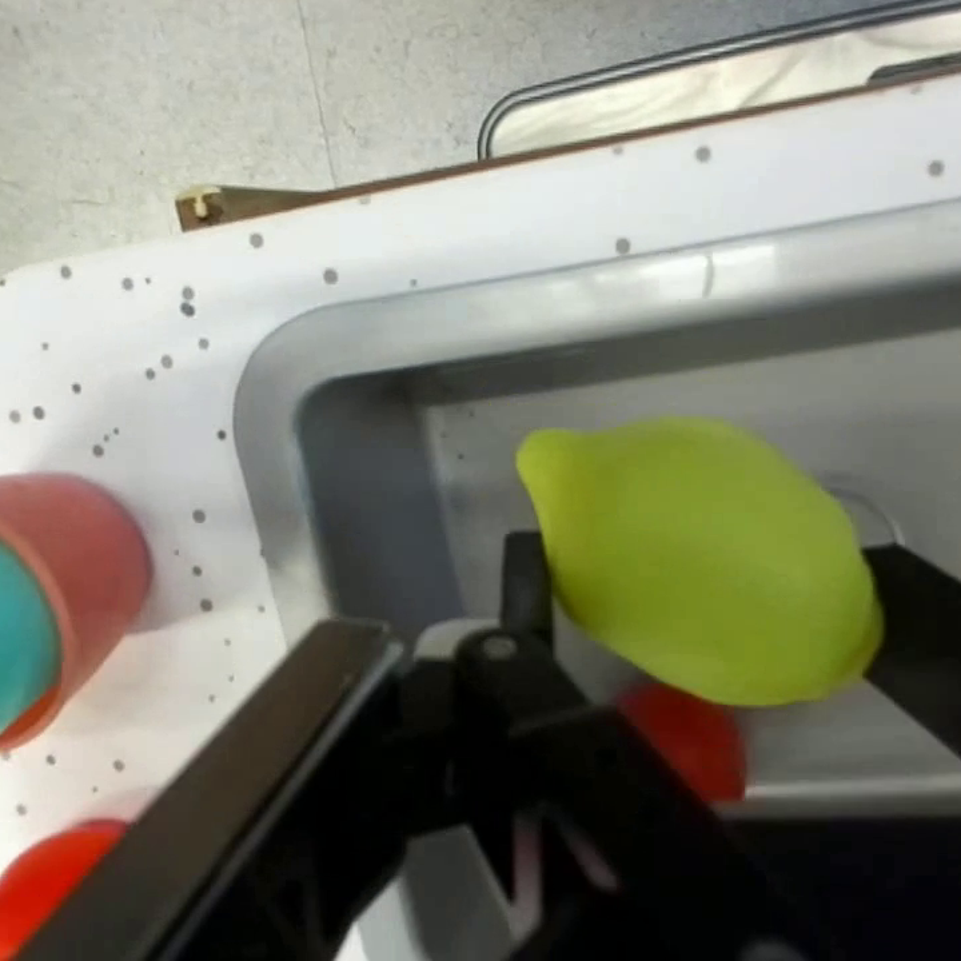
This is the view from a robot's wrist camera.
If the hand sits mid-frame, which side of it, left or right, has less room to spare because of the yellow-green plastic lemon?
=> right
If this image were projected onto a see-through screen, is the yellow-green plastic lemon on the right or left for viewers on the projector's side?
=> right
